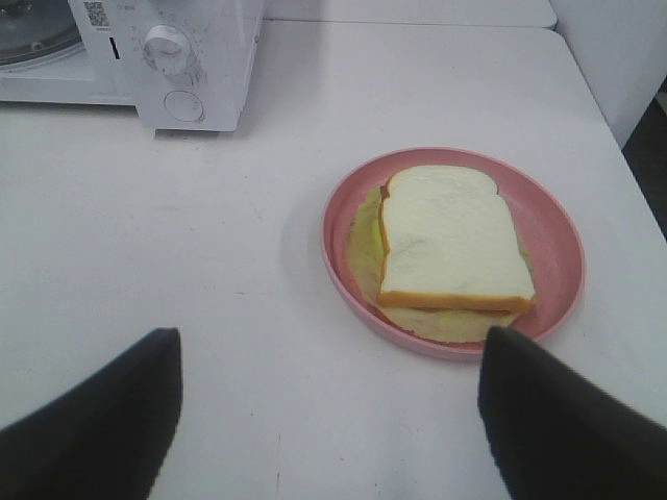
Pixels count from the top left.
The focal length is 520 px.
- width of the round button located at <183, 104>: 3.5cm.
